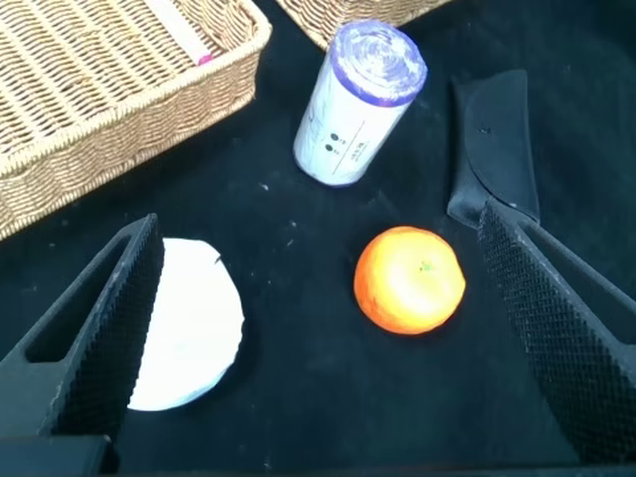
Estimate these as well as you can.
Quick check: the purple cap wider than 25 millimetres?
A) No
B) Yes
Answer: B
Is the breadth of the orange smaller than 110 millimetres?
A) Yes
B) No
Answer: A
